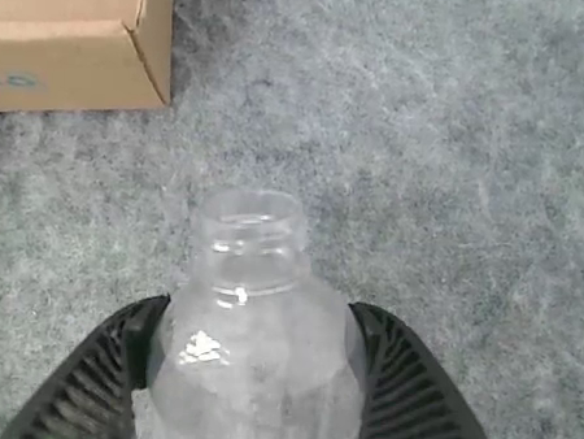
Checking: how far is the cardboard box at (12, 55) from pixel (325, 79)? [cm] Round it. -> 10 centimetres
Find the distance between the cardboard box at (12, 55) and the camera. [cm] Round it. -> 15 centimetres
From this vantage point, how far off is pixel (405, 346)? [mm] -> 118 millimetres
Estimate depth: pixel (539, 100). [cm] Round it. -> 19 centimetres
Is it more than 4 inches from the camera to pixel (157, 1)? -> yes
